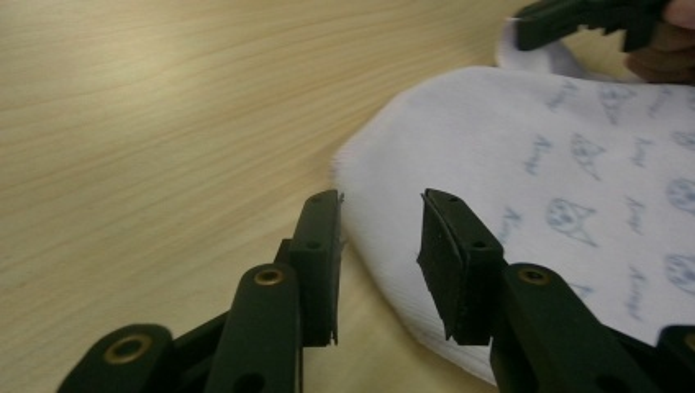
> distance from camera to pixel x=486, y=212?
Roughly 17.9 cm
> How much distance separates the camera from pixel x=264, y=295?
Roughly 6.3 cm
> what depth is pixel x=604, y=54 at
Roughly 36.4 cm
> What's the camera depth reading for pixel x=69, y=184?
Roughly 13.3 cm
